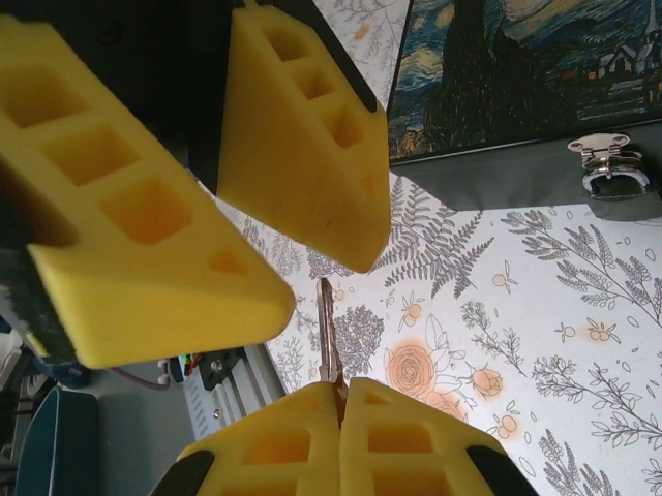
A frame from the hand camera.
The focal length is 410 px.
<question>How far into the scene is the floral tabletop at (538, 310), counting from the camera? (in inches) Leave out the unit.</question>
<answer>9.6</answer>
<question>how far away is the small grey padlock at (617, 192) from the camera in this shot
(in inches) Leave out the unit.</question>
<answer>7.8</answer>
<question>Need depth of the spot at pixel (545, 27) from the camera. (in inches) Leave out the unit.</question>
<answer>7.8</answer>
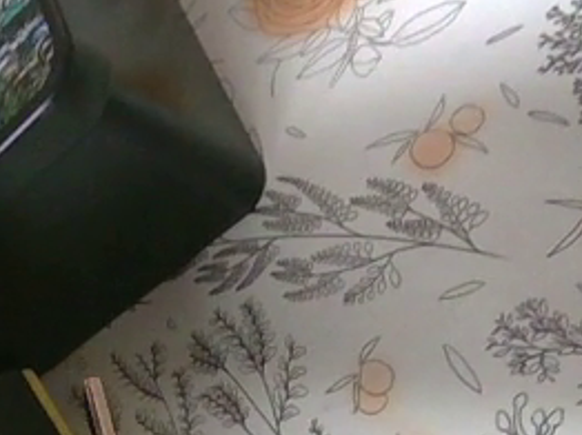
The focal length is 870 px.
<question>How far into the scene is the spot at pixel (414, 336), counting from the camera? (in inches) Leave out the unit.</question>
<answer>8.6</answer>
<question>how far away is the spot at pixel (169, 185) from the camera in this shot
(in inches) Leave out the unit.</question>
<answer>8.9</answer>
<question>Need depth of the spot at pixel (21, 265) from the camera. (in inches) Leave out the unit.</question>
<answer>8.8</answer>
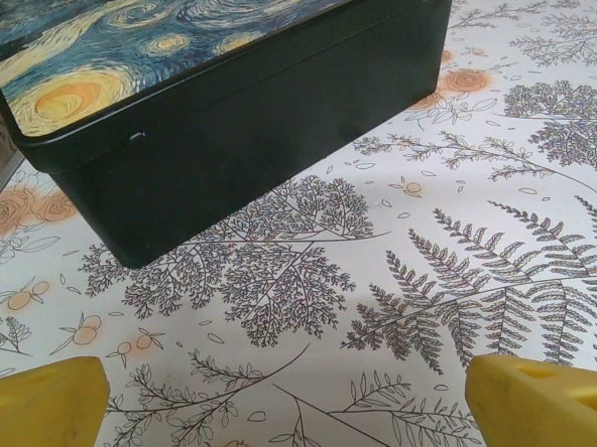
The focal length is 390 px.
<question>How far into the scene is the box at (219, 138), counting from the camera? (in inches) Leave out the unit.</question>
<answer>7.3</answer>
<question>how far away is the spot at pixel (501, 210) from the camera in this shot
(in inches) Leave out the unit.</question>
<answer>8.0</answer>
<question>Need depth of the spot at pixel (469, 354) from the camera. (in inches) Leave out the unit.</question>
<answer>6.2</answer>
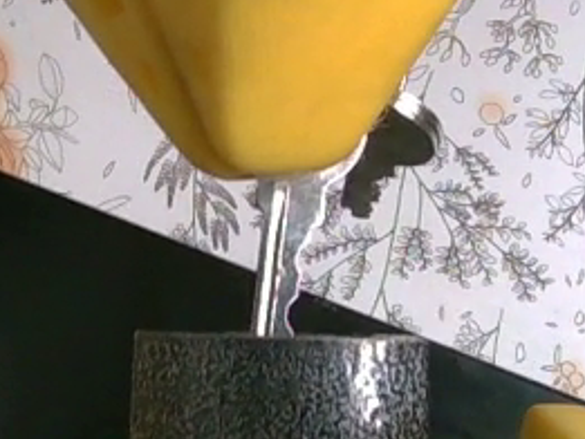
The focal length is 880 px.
<question>How far into the scene is the key at (279, 231), counting from the camera? (in inches) Leave out the unit.</question>
<answer>3.9</answer>
<question>how far away is the spot at pixel (494, 285) from the camera in this shot
(in inches) Leave out the unit.</question>
<answer>11.9</answer>
<question>Need depth of the spot at pixel (442, 5) from the camera. (in inches) Leave out the unit.</question>
<answer>3.4</answer>
